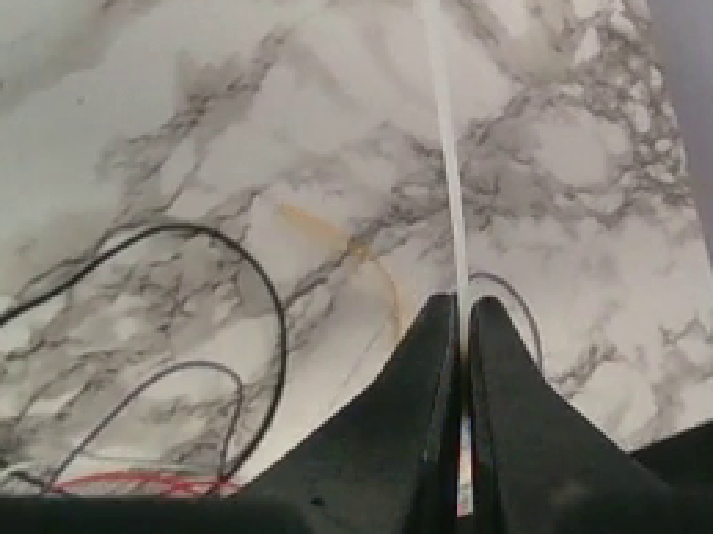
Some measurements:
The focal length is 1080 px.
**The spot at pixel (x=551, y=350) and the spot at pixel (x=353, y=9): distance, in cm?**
22.9 cm.

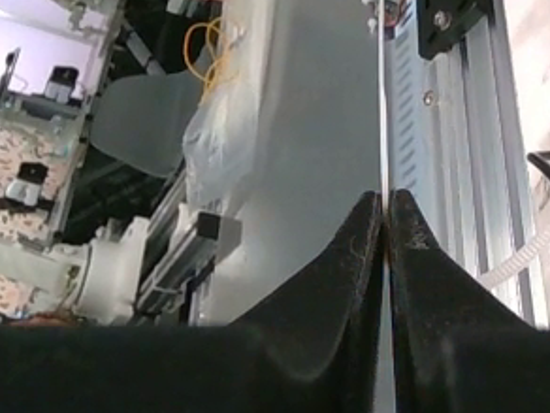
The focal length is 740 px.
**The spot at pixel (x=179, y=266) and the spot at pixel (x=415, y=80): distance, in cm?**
51.3 cm.

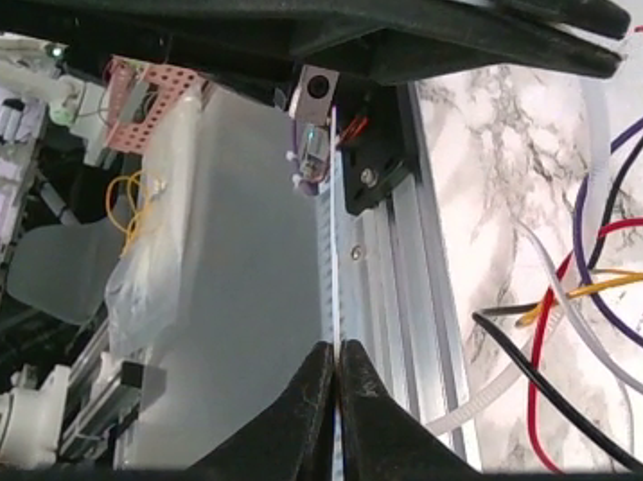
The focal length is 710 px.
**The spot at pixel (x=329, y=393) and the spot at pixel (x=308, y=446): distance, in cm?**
2.3 cm.

